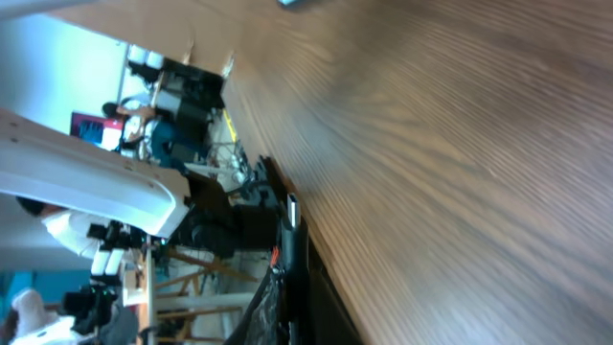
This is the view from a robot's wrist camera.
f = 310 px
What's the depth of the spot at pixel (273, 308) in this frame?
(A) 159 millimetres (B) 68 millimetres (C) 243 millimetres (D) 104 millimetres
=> (B)
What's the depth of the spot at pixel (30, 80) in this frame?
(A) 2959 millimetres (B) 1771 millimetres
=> (A)
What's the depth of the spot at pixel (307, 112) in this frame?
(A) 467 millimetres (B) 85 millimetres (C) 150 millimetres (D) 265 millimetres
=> (A)
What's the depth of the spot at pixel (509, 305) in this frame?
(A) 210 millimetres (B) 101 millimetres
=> (A)
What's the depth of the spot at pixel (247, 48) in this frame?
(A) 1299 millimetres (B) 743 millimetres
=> (B)
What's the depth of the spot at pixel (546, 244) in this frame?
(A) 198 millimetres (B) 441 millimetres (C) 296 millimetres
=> (A)
